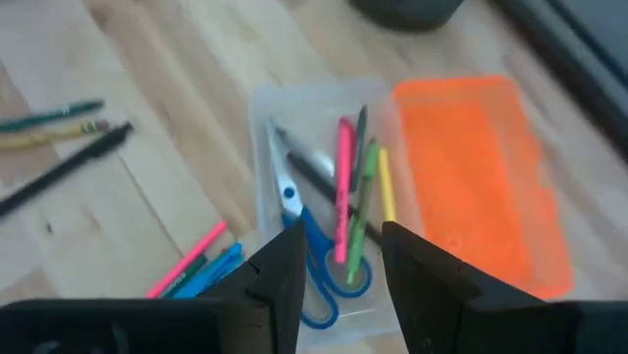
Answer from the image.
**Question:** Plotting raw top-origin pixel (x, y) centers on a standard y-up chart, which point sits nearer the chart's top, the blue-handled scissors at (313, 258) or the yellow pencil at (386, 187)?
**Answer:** the blue-handled scissors

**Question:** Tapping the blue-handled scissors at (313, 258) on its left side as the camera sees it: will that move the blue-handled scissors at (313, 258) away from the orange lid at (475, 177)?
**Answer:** no

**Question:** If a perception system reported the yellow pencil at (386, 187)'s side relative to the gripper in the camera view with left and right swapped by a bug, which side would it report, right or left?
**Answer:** left

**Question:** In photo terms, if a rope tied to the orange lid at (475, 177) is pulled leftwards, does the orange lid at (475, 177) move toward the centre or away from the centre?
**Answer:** toward the centre

